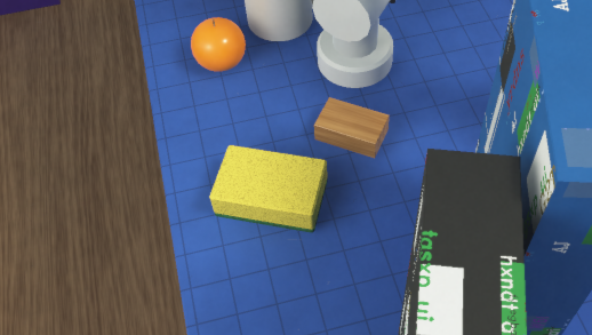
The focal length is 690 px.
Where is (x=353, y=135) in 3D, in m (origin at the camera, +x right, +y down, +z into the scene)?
(0.065, -0.036, 0.764)

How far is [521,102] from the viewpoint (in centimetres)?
46.5

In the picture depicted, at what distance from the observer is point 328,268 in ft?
2.29

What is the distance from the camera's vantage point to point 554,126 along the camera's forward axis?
39.1 centimetres

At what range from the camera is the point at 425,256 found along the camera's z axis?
1.234 feet

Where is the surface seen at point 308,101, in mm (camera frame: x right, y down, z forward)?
(15, -80, 834)

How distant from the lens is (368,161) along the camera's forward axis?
0.78m

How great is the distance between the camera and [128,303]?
159.3 cm

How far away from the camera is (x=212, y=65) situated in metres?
0.84

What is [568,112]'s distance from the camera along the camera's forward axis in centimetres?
39.6

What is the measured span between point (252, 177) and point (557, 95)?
0.38 metres

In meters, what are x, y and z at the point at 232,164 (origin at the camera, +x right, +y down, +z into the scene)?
(-0.068, -0.004, 0.738)

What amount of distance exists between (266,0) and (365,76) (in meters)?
0.15

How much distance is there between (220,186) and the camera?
722mm
